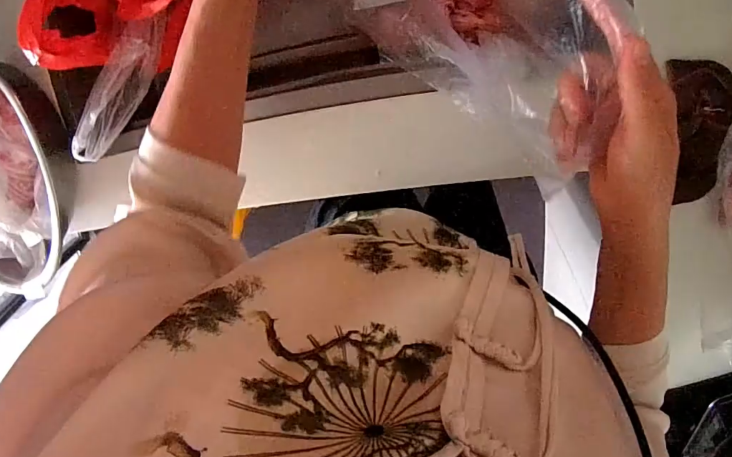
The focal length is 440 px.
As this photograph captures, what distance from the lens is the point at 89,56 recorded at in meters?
0.34

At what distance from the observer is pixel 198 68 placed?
10.38 inches

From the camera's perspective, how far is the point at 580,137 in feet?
0.77

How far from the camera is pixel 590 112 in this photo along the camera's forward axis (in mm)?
229

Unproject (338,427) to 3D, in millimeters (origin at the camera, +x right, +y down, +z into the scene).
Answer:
(-11, 84, 171)

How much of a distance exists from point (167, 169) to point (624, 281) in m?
0.32

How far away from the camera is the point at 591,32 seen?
22.1cm

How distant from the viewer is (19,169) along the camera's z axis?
0.42 meters

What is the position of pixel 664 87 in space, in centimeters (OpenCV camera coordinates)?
(17.1, -7.9, 19.8)

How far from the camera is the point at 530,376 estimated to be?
221 mm

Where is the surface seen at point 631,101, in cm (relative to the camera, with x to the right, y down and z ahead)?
(14.4, -6.8, 19.8)

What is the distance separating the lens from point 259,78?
23.14 inches

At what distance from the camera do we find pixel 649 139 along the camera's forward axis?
0.20m
